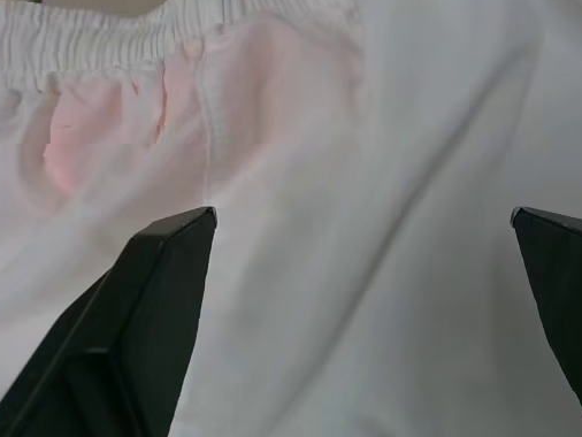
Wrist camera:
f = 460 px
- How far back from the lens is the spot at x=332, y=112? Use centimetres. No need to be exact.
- 14 centimetres or so.
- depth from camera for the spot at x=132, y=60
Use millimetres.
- The camera is 169 millimetres from the spot at x=132, y=60.
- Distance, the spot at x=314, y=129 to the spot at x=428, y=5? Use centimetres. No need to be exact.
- About 6 centimetres.
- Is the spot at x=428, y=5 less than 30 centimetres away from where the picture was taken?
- Yes.
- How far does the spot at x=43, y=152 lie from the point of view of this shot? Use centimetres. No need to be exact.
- The spot at x=43, y=152 sits about 17 centimetres away.
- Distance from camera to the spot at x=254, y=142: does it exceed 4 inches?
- Yes.
